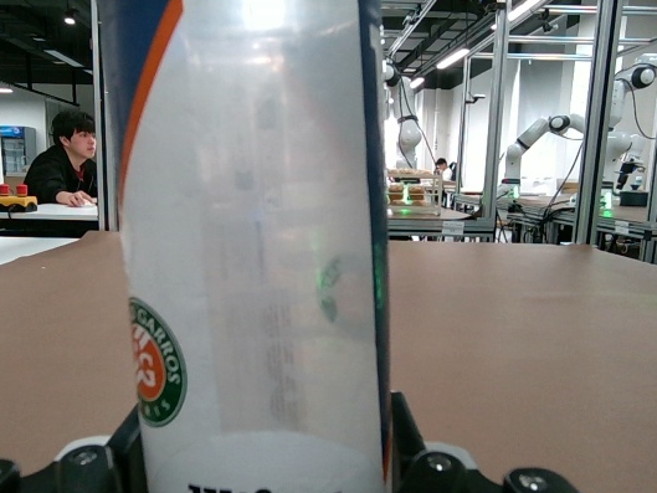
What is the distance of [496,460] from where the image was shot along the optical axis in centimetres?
28.1

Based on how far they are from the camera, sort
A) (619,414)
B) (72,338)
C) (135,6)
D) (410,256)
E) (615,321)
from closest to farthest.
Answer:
(135,6), (619,414), (72,338), (615,321), (410,256)

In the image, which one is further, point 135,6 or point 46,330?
point 46,330

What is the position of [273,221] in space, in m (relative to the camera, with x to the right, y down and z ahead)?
(-0.012, -0.005, 0.101)

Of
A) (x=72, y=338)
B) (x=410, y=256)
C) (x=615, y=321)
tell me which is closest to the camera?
(x=72, y=338)

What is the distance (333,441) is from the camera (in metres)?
0.11

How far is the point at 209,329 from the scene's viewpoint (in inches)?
4.07

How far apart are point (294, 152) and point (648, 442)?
0.32 m

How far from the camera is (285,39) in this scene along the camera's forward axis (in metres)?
0.10

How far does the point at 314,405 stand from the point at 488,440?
0.773 ft

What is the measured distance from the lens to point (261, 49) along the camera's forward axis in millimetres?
97

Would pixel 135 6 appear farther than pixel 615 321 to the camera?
No

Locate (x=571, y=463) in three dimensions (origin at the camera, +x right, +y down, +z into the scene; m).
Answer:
(0.139, 0.125, 0.280)

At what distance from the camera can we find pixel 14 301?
0.56 metres

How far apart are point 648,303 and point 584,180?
0.60m

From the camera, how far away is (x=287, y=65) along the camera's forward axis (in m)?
0.10

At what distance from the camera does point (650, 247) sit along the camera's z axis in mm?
1846

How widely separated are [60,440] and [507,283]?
635 mm

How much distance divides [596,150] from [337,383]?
4.051ft

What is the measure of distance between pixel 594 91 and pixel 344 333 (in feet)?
4.10

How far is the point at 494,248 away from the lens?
110.9 cm

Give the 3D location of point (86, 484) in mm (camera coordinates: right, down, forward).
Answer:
(-52, 51, 100)
